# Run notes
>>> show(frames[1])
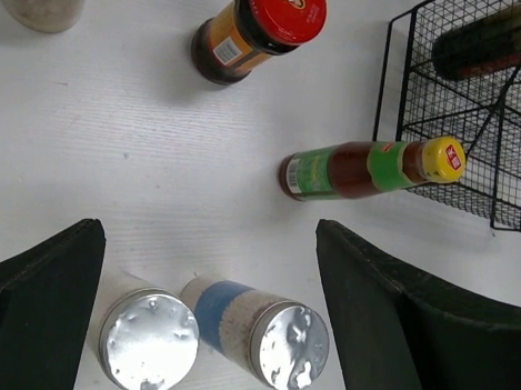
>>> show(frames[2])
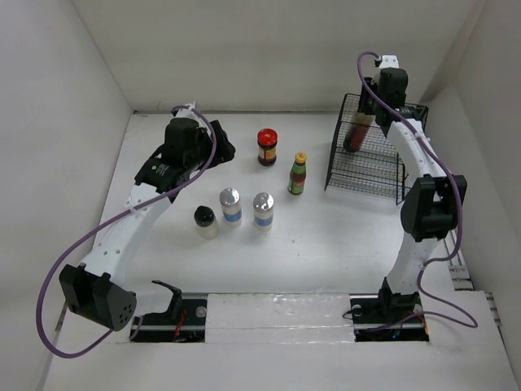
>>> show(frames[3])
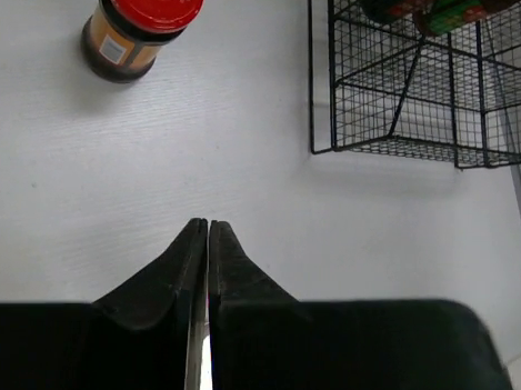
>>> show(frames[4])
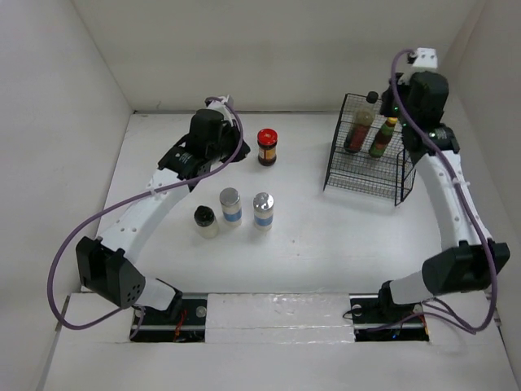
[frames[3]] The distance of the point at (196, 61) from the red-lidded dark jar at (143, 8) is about 161mm.
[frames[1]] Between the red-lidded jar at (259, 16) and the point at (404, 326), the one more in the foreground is the point at (404, 326).
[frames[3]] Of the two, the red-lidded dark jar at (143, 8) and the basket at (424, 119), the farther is the basket.
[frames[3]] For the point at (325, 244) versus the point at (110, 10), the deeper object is the point at (325, 244).
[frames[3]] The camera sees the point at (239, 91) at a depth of 447mm.
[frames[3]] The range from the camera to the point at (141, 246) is 388mm.
